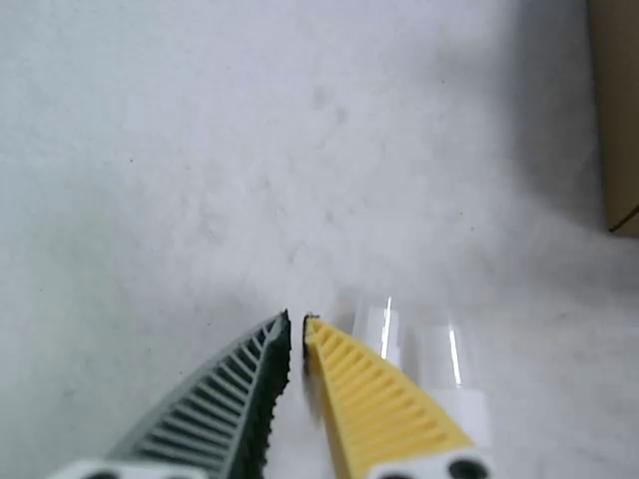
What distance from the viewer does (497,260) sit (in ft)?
0.584

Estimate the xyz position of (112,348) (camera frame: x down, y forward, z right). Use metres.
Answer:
(0.043, 0.178, -0.082)

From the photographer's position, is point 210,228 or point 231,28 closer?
point 210,228

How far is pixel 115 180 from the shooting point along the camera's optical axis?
0.210m

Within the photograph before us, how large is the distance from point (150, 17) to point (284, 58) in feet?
0.260

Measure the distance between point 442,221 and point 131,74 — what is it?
0.172m

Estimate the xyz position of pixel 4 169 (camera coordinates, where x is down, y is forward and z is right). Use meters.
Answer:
(-0.034, 0.215, -0.150)

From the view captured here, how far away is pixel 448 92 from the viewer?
0.694ft

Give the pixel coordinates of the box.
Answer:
(616, 111)

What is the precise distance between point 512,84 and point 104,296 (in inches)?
8.09

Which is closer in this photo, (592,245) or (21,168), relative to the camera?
(592,245)

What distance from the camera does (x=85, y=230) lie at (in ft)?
0.657

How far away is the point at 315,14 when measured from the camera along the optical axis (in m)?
0.233

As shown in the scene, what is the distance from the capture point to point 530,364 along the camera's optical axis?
16.3cm

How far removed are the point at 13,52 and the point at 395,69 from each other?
204mm

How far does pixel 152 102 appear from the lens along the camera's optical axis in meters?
0.225

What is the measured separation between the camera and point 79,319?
18.5cm
